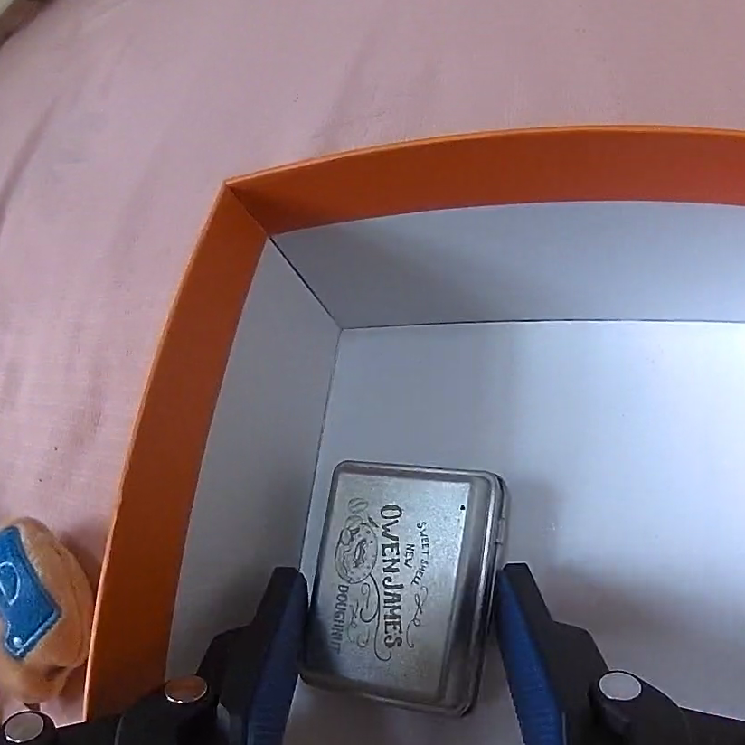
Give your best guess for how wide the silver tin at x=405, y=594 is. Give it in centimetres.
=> About 4 cm.
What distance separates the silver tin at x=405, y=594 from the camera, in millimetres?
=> About 108 mm.
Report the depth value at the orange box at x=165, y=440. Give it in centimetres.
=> About 10 cm.
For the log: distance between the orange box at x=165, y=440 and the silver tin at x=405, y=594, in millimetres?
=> About 56 mm.
